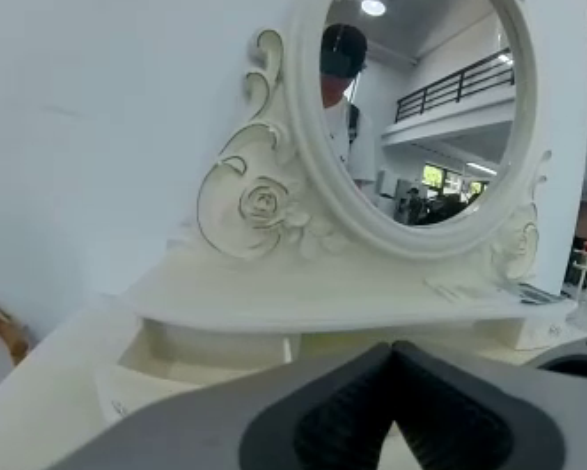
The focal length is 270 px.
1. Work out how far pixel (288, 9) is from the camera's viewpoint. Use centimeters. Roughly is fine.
approximately 33 centimeters
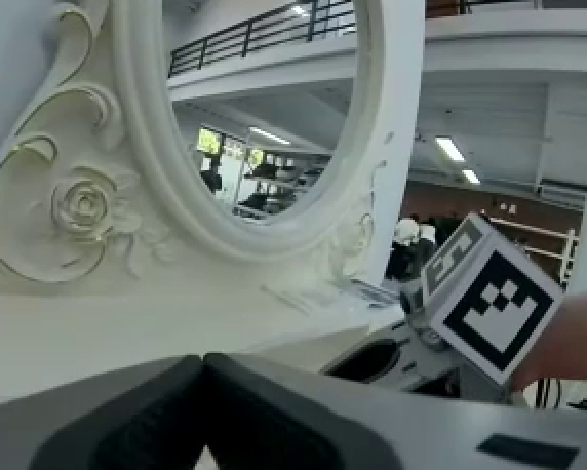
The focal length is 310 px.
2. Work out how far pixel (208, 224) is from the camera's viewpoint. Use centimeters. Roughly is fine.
approximately 34 centimeters
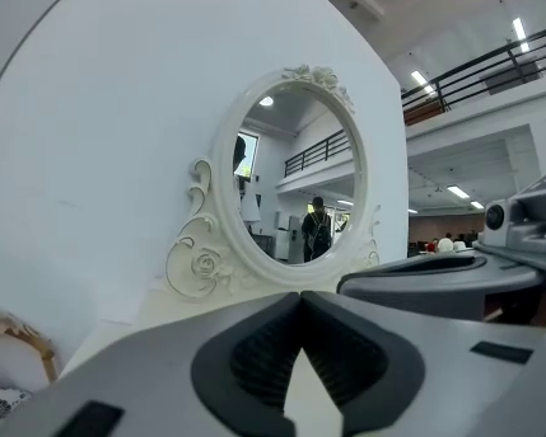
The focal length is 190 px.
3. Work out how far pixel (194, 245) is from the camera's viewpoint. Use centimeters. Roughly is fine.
approximately 42 centimeters
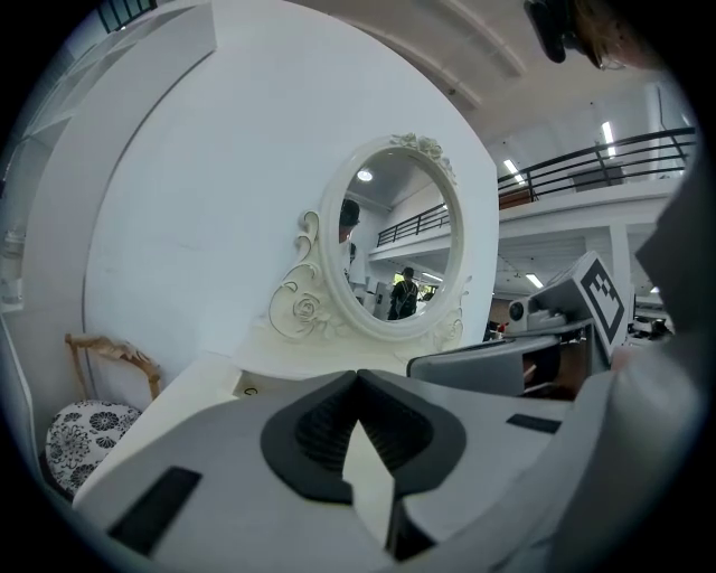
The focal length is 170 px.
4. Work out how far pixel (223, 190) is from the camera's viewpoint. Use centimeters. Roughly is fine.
approximately 34 centimeters
